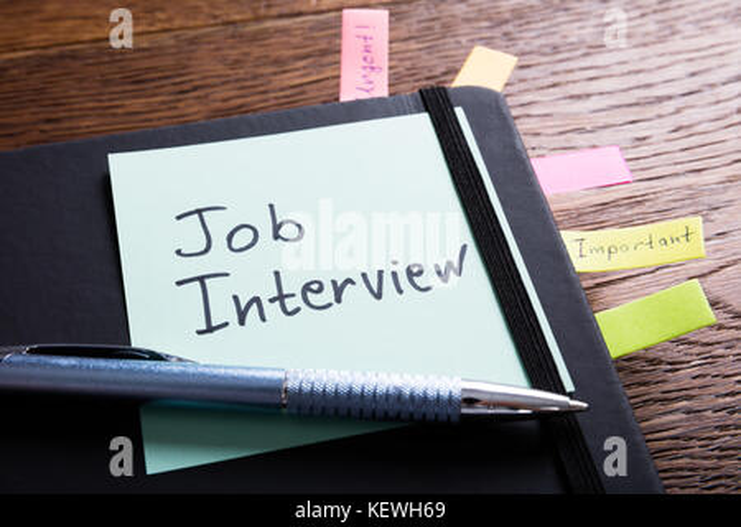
how big is the pen grip lengthwise
In meters, please.
Answer:
0.03
Does the green sticky note at pixel [303, 270] measure less than 0.04 metres from side to side? Yes or no?
Answer:
no
how far away is the yellow sticky tab at pixel [636, 246] from the pen grip at pixel [374, 396]
In meters, please.
Answer:
0.07
